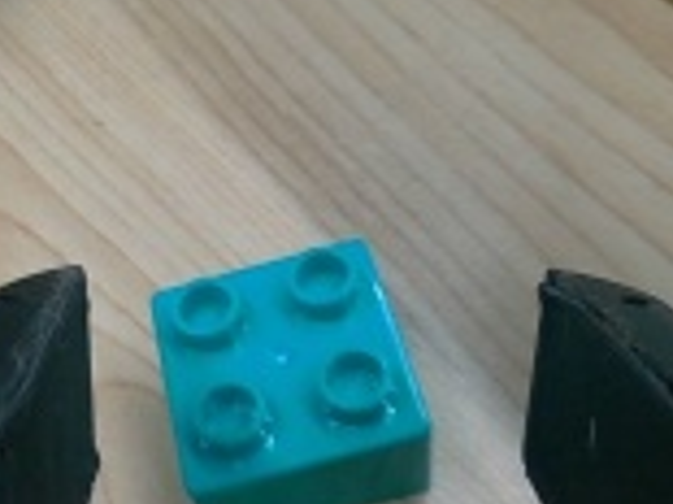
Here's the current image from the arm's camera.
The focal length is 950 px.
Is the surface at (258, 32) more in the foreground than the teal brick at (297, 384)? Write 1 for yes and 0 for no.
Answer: 0
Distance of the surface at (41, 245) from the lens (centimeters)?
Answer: 16.3 centimeters.
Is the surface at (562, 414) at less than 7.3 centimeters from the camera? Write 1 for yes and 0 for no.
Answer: 0
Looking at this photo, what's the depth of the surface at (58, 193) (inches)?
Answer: 6.7 inches.
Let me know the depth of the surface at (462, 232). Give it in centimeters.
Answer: 15.7 centimeters.
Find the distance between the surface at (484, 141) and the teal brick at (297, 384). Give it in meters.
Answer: 0.066 meters.
